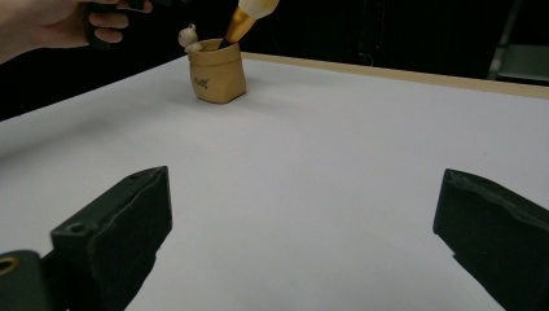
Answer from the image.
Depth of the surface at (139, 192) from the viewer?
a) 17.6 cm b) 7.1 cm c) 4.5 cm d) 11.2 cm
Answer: b
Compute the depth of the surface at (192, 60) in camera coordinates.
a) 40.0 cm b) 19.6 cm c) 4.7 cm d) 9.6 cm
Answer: a
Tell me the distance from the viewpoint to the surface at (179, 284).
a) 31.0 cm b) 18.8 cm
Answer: b
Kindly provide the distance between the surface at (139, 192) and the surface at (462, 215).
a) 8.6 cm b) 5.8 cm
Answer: a
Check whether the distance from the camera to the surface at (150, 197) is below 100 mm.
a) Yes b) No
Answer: a
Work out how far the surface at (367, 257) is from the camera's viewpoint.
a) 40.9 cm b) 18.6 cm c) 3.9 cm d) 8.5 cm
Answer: b
